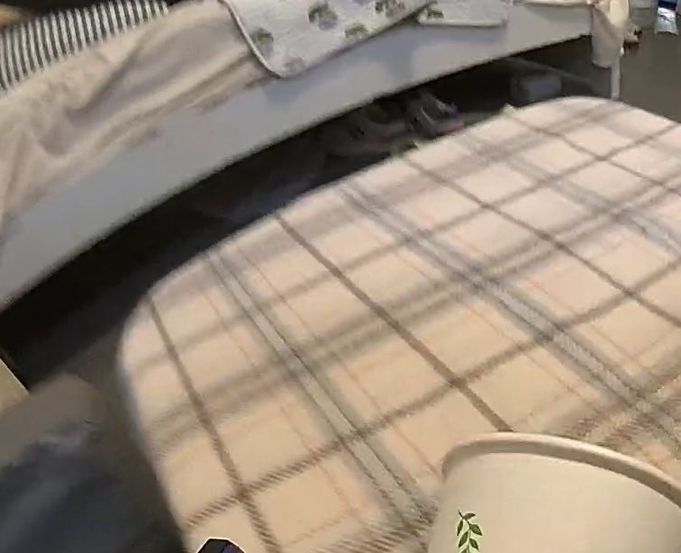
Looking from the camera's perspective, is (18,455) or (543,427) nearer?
(543,427)

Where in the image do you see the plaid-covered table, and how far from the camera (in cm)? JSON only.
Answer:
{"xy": [484, 279], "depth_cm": 25.5}

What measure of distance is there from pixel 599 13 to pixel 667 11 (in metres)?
1.74

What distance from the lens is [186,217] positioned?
1.49 m

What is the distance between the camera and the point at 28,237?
96.9 cm

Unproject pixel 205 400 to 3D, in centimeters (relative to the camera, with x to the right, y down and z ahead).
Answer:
(-6.2, 5.3, 24.2)

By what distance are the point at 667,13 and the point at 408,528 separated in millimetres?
3264

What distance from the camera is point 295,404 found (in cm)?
22.5

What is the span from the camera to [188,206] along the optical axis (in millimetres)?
1527

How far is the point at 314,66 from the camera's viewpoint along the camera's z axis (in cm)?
110.9

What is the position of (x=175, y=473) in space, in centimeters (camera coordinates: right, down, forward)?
(-7.2, 7.8, 21.5)

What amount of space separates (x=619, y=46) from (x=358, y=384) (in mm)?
1583

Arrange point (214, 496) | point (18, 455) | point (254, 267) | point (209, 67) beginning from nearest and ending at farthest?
point (214, 496) < point (254, 267) < point (18, 455) < point (209, 67)

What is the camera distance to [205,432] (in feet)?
0.74

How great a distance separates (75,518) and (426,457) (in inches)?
13.31

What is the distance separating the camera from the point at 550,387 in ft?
0.65

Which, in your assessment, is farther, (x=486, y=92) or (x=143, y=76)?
(x=486, y=92)

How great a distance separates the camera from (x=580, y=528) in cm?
8.8
